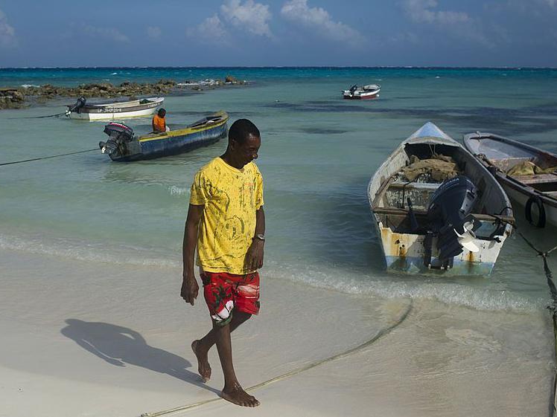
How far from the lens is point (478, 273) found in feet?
23.6

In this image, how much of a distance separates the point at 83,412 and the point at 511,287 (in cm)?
516

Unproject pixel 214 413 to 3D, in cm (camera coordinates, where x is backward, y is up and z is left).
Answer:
(-390, -127, 40)

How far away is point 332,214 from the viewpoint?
10.6m

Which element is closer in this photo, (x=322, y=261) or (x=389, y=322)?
(x=389, y=322)

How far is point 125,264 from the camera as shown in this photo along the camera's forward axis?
7693 mm

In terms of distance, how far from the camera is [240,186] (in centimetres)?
368

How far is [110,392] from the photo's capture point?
4185 mm

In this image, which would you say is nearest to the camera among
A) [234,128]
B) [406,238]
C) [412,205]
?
[234,128]

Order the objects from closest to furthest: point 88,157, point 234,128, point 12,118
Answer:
point 234,128, point 88,157, point 12,118

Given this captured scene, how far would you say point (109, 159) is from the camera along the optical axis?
54.4ft

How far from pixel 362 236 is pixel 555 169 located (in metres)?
4.34

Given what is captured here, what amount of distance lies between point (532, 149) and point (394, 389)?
949 centimetres

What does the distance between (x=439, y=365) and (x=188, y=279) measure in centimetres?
246

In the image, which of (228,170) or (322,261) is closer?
(228,170)

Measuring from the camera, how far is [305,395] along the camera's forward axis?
4.38 meters

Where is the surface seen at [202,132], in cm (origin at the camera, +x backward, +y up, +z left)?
(-1757, 212, 211)

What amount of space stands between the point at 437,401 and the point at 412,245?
9.32 feet

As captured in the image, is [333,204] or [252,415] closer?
[252,415]

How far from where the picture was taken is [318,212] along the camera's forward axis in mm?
10715

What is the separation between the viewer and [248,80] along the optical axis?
3051 inches

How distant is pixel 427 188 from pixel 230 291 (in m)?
6.37

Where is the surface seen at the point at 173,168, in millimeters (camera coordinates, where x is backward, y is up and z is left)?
(-15230, 973, 2533)
